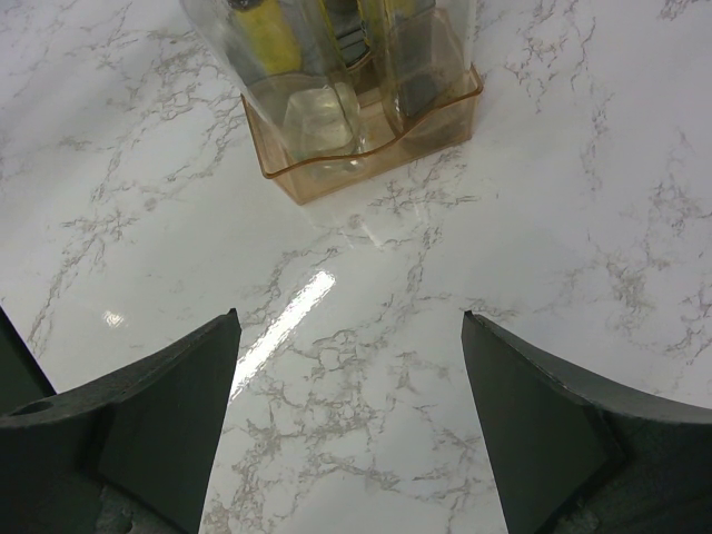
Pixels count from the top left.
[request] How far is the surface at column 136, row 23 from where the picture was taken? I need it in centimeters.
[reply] about 45.9 centimeters
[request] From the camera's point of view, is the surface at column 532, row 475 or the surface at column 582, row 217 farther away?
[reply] the surface at column 582, row 217
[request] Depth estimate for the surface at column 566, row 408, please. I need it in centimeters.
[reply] about 7.7 centimeters
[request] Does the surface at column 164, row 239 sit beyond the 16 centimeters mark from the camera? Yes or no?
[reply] yes
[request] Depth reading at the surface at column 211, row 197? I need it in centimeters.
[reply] about 38.5 centimeters
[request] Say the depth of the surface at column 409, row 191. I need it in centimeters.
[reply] about 34.8 centimeters
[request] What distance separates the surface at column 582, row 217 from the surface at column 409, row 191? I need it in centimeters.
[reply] about 12.9 centimeters
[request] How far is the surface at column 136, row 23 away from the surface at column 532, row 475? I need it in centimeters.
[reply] about 54.8 centimeters
